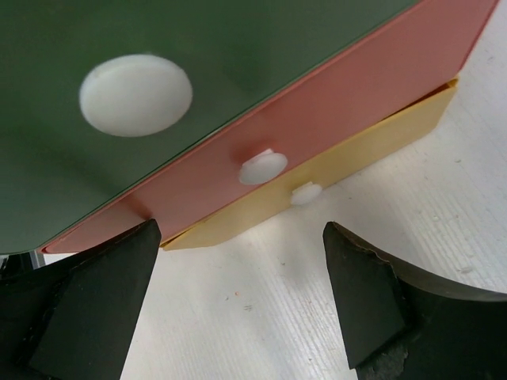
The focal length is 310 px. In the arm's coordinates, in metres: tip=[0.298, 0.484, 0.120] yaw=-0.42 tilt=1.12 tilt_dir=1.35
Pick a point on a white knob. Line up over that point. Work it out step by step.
White knob: pixel (132, 95)
Going straight down, the gripper lands at: (292, 239)
Error right in the image ≈ 0.018 m, ignoring height (the point only appears left of the landing spot because of the viewpoint)
Error up in the image ≈ 0.018 m
Image right, in the arm's axes = (cos(yaw), sin(yaw)) = (cos(-0.42), sin(-0.42)) = (0.913, -0.408)
Image up, in the arm's axes = (-sin(yaw), cos(yaw)) = (0.408, 0.913)
Move = error right × image right + error up × image up = 0.018 × (0.913, -0.408) + 0.018 × (0.408, 0.913) = (0.024, 0.009) m
Goal = tip + move = (0.298, 0.484) + (0.024, 0.009) = (0.322, 0.493) m
Length of the move = √(0.024² + 0.009²) = 0.026 m
Lined up before the move (within 0.02 m)? 0.026 ≥ 0.02, so no
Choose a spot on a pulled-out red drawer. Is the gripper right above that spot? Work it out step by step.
Pulled-out red drawer: pixel (420, 51)
Going straight down, the gripper lands at: (292, 239)
Error right in the image ≈ 0.079 m
Error up in the image ≈ 0.055 m
Image right, in the arm's axes = (cos(yaw), sin(yaw)) = (cos(-0.42), sin(-0.42)) = (0.913, -0.408)
Image up, in the arm's axes = (-sin(yaw), cos(yaw)) = (0.408, 0.913)
Move = error right × image right + error up × image up = 0.079 × (0.913, -0.408) + 0.055 × (0.408, 0.913) = (0.095, 0.018) m
Goal = tip + move = (0.298, 0.484) + (0.095, 0.018) = (0.393, 0.502) m
Length of the move = √(0.095² + 0.018²) = 0.097 m
Lined up (within 0.02 m)? 0.097 ≥ 0.02, so no
